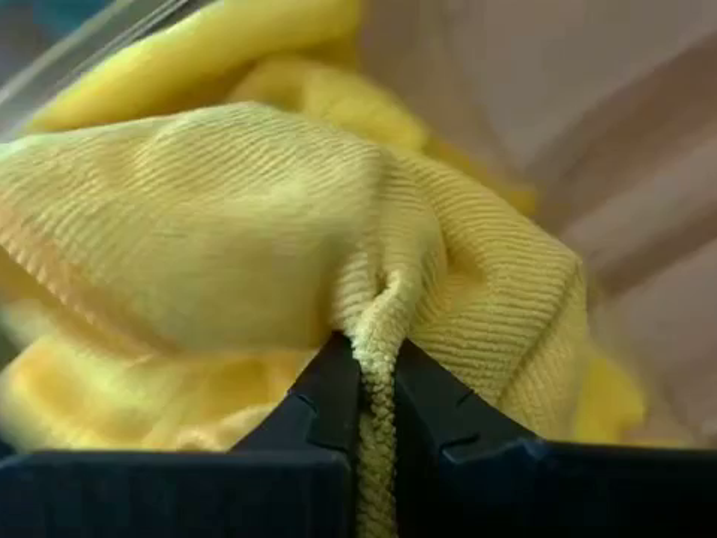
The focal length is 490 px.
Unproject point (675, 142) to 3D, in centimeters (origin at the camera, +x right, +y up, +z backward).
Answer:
(15.3, 6.1, -24.5)

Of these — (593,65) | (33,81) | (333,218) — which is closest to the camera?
(333,218)

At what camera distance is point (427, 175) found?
12.6 cm

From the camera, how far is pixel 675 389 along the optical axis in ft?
0.851

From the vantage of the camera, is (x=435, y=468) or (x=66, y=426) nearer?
(x=435, y=468)

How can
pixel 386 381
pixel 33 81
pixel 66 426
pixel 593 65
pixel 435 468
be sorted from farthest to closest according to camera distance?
pixel 593 65
pixel 33 81
pixel 66 426
pixel 386 381
pixel 435 468

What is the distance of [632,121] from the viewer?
241mm

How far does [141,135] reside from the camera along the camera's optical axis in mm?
117

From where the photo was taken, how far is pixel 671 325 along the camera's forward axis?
0.255 metres

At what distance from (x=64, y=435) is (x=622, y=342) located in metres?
0.250

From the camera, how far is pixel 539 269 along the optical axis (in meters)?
0.127

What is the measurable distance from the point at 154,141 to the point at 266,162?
2.8 cm

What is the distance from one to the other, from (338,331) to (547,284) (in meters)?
0.057

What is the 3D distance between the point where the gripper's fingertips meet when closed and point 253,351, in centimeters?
2.9

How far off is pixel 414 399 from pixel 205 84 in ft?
0.373

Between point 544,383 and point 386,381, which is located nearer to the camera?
point 386,381

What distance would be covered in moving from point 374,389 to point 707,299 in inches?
9.51

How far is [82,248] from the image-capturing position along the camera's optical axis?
0.341ft

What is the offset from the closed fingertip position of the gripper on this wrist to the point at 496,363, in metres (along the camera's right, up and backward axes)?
(0.030, -0.002, -0.006)

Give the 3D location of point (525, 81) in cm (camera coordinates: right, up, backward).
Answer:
(7.8, 8.9, -23.5)

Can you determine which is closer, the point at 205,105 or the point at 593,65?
the point at 205,105

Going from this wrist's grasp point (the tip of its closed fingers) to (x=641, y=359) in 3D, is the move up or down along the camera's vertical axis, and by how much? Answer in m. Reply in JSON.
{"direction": "down", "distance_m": 0.026}

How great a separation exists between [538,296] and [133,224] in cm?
9.9

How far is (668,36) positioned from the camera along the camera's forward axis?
0.782 ft

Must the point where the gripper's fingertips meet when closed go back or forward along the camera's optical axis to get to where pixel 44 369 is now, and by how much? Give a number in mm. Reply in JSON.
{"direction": "forward", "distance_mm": 24}

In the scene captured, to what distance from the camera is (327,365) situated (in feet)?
0.281

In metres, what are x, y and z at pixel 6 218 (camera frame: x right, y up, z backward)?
(-0.080, 0.012, -0.104)
